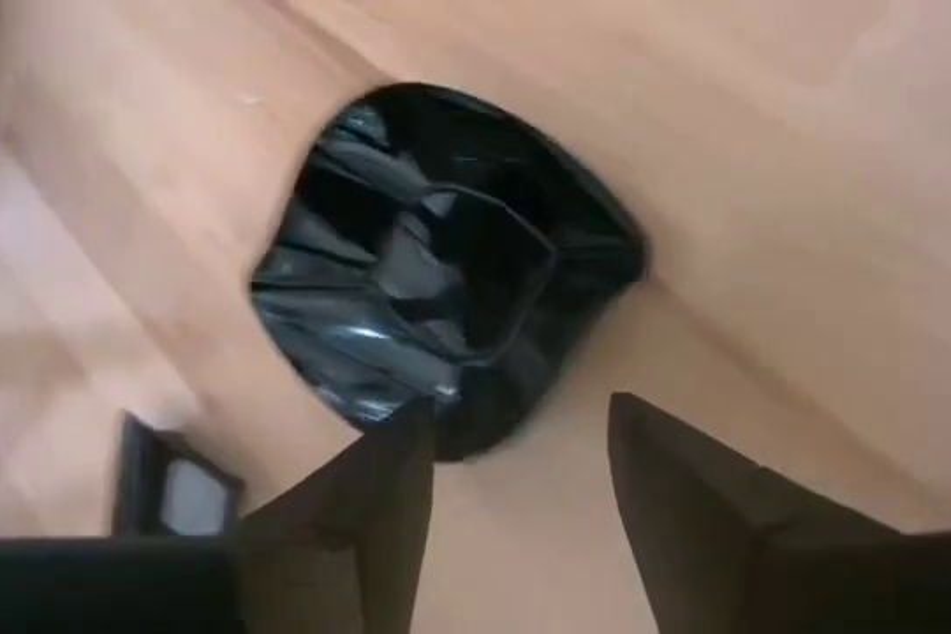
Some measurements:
<question>How far is it from the fingertips to the black teardrop plate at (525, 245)? A rough figure will do.</question>
<answer>35 mm</answer>
